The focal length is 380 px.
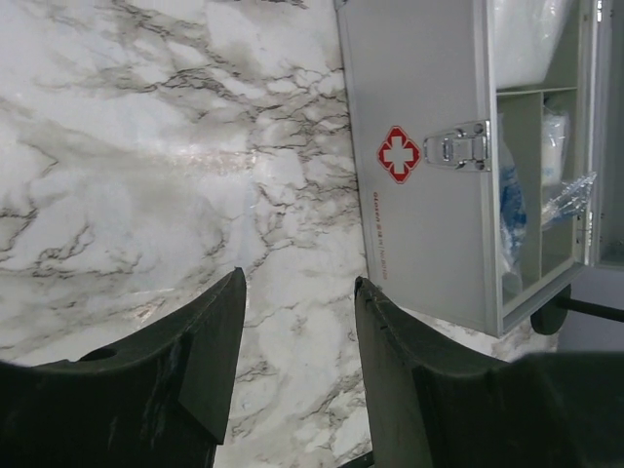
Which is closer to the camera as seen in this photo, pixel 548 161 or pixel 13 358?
pixel 13 358

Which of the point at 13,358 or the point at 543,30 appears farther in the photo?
the point at 543,30

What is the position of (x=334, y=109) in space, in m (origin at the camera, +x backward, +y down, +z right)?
(-0.296, -0.100, 0.016)

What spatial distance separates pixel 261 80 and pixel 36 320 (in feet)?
0.635

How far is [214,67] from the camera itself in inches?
9.27

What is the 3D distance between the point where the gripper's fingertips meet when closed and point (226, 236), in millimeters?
118

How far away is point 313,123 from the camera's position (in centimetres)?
28.5

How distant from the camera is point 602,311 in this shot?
0.532 metres

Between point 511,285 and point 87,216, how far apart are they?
0.270m

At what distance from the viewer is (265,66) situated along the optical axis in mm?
256

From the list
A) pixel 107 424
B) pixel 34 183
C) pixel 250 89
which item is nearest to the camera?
pixel 107 424

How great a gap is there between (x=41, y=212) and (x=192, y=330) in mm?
151

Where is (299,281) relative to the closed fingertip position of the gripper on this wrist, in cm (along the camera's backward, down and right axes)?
(-14.5, 1.4, -0.5)

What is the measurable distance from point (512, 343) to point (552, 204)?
321 millimetres

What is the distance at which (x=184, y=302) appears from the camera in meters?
0.241

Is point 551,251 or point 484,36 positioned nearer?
point 484,36

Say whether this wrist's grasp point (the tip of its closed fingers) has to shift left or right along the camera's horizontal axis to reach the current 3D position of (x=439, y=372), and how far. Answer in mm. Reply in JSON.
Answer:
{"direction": "right", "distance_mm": 25}

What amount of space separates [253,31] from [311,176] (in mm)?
105

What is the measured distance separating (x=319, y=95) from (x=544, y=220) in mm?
196

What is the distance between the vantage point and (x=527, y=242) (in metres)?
0.292

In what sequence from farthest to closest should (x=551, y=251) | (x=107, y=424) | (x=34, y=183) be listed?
(x=551, y=251) > (x=34, y=183) > (x=107, y=424)

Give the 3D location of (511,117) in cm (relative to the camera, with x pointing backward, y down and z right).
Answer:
(-27.8, -8.9, 14.4)

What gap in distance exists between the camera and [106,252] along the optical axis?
8.31 inches

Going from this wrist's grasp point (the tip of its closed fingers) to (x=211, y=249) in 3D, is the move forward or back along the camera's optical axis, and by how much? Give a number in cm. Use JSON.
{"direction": "forward", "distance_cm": 9.9}

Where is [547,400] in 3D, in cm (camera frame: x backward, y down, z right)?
(-3.2, 1.4, 2.0)

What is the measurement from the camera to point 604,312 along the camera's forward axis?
530mm

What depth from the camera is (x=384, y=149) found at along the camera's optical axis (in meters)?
0.284
